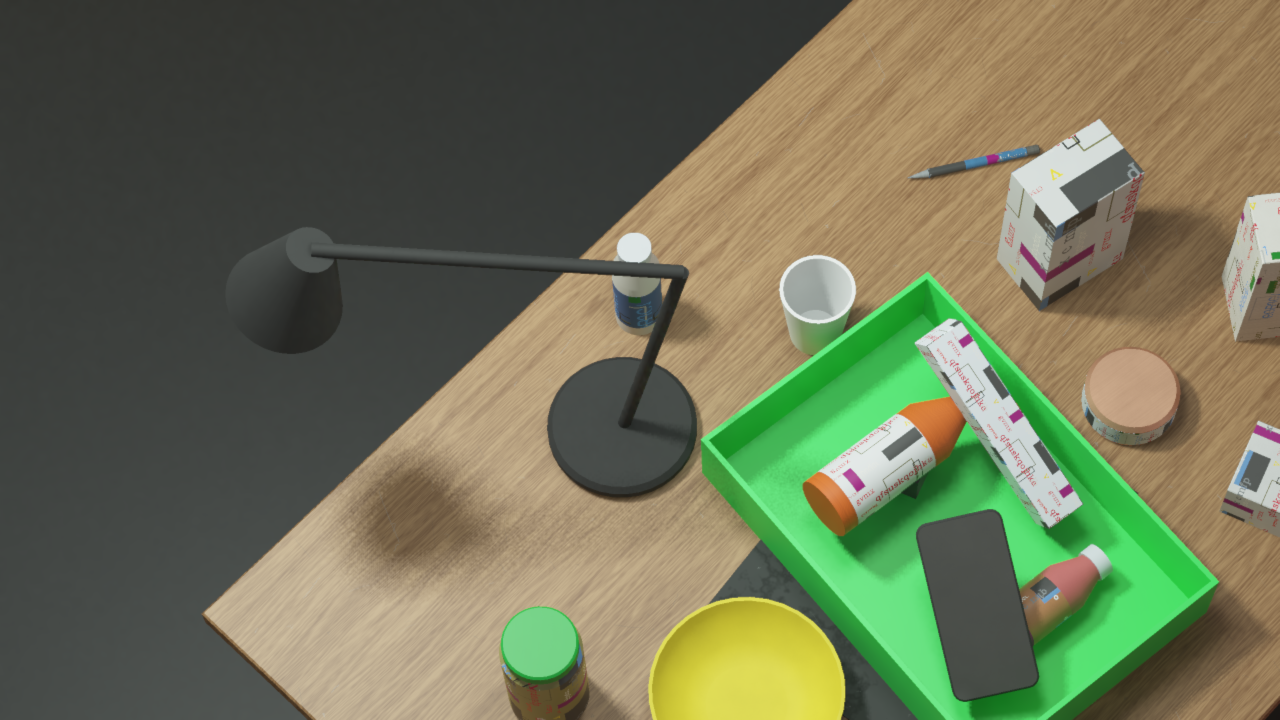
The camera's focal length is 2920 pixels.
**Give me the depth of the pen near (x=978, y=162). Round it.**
approximately 2.7m

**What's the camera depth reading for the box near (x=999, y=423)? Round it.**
approximately 2.5m

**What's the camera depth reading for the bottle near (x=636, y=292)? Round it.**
approximately 2.6m

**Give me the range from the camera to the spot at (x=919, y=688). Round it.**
approximately 2.4m

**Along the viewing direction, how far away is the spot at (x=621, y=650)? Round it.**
approximately 2.6m

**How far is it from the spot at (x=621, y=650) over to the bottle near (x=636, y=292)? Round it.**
approximately 0.3m

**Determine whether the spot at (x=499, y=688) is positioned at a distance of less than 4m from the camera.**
yes

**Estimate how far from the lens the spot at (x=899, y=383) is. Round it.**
approximately 2.6m

